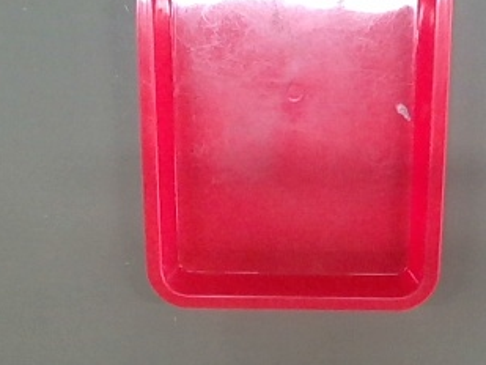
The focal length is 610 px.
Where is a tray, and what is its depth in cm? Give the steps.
Position in the image: (294, 43)
Opposite edges: (142, 117), (445, 117)
Size in pixels = 445 - 142 = 303 px
True size ~ 26.0 cm
Distance = focal length * true size / size in pixels = 610 * 26.0 / 303 = 52.3 cm
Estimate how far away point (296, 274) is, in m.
0.577
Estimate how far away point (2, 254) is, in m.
0.583
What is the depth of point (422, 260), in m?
0.545
